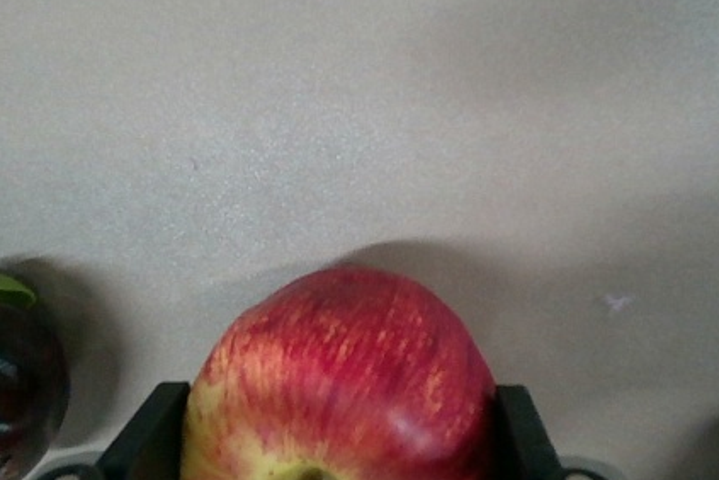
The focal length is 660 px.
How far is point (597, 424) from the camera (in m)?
0.182
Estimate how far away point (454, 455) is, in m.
0.129
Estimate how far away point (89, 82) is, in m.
0.196
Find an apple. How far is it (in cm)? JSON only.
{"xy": [337, 465], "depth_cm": 12.6}
